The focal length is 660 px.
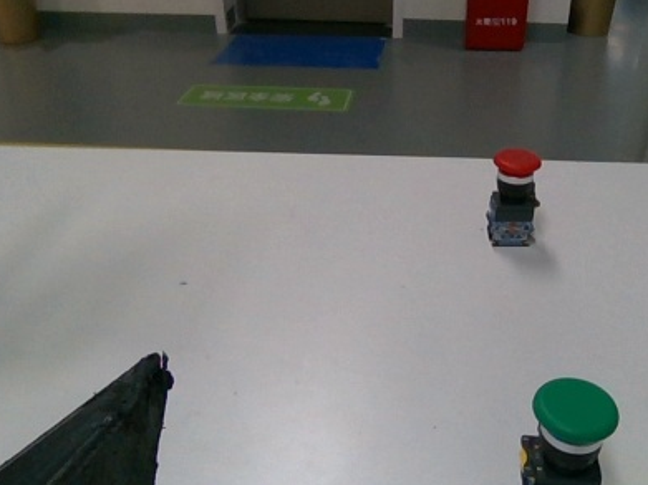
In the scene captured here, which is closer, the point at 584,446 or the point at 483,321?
the point at 584,446

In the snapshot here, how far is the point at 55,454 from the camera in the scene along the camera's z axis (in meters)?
0.078

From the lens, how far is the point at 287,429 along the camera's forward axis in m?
0.385

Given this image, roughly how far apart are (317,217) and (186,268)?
0.126 m

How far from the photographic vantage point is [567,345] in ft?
1.421

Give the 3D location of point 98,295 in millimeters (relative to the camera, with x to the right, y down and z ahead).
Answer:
(-167, 39, 507)

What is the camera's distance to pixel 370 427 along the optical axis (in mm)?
381

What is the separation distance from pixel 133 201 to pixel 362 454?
0.365 meters

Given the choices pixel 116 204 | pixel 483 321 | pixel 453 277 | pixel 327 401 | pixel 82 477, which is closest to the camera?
pixel 82 477

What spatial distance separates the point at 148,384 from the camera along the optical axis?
0.093 meters

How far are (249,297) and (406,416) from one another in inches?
6.37

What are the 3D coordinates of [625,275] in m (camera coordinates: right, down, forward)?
(0.235, 0.026, 0.496)

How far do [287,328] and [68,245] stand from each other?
0.223 meters

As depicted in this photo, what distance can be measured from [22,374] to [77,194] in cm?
25.2

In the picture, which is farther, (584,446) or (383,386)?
(383,386)

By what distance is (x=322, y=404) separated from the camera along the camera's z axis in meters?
0.400

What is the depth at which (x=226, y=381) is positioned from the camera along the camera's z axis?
1.383ft

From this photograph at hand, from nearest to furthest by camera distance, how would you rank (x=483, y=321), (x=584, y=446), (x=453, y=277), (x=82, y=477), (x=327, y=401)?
(x=82, y=477), (x=584, y=446), (x=327, y=401), (x=483, y=321), (x=453, y=277)

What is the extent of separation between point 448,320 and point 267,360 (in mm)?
128

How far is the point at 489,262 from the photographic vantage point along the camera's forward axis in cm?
51.9

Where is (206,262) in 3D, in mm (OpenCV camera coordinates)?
(-93, 16, 538)

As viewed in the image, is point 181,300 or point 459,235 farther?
point 459,235

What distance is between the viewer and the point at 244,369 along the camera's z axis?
1.409ft
